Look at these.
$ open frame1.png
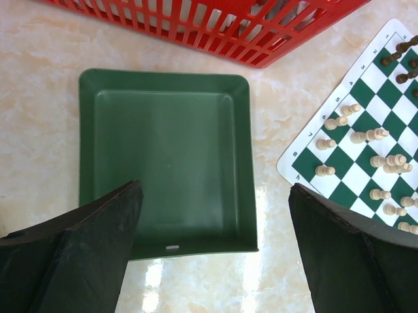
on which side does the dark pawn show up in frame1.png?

right

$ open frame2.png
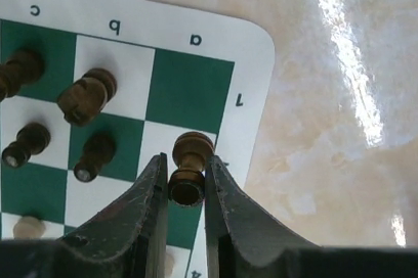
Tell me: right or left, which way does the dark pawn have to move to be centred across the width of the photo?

right

